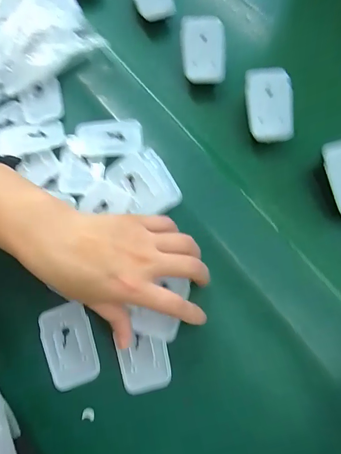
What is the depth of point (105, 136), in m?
0.346
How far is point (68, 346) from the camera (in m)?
0.295
